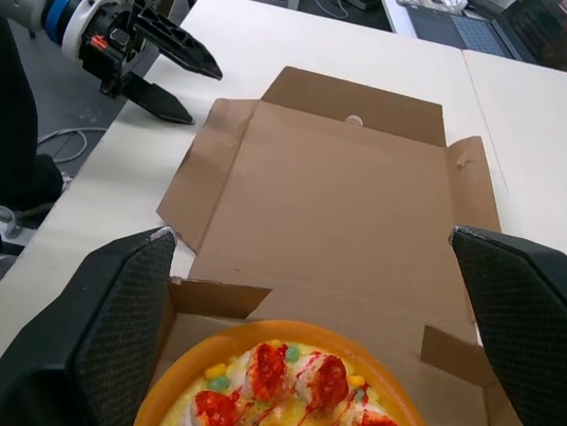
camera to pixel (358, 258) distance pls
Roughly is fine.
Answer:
13 inches.
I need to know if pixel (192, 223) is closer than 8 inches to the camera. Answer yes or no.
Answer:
No.
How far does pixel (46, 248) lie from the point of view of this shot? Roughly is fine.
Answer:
11 inches.
